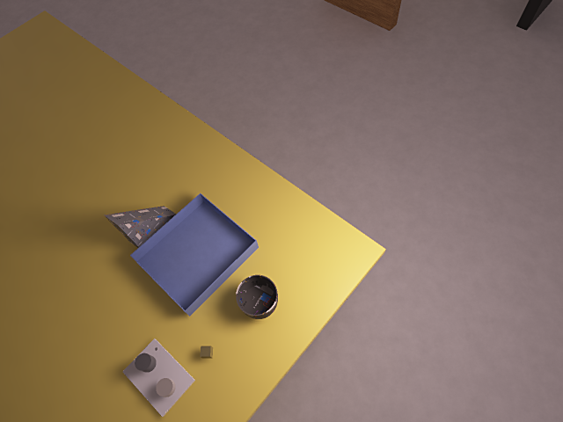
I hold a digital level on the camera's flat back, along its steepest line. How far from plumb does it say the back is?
roughly 61°
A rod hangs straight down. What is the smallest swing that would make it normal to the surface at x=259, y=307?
roughly 0°
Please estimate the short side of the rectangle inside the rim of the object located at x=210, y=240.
roughly 22.2 centimeters
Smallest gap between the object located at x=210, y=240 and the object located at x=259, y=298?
roughly 5.8 centimeters
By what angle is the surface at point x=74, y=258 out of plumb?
roughly 90°
